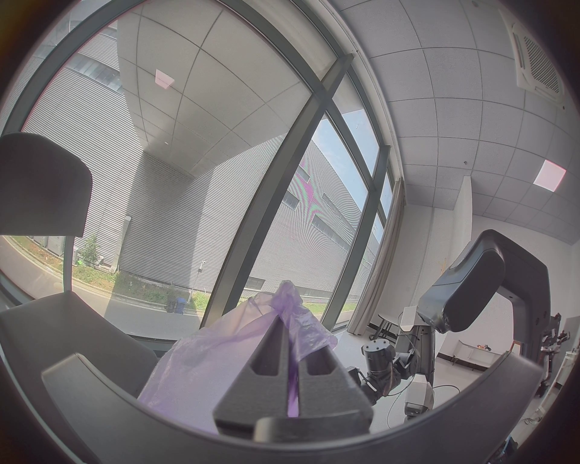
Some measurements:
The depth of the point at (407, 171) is 7.5 ft.
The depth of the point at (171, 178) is 1.9 ft.
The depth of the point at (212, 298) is 2.6 ft.
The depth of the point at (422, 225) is 9.3 ft.
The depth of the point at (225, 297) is 2.3 ft.
